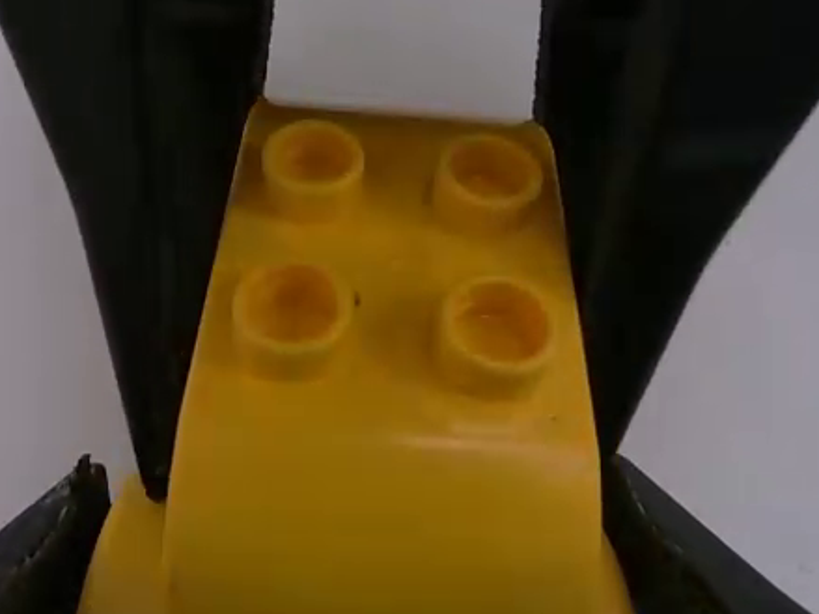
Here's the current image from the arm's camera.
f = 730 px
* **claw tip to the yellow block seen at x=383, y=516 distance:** 0.04 meters
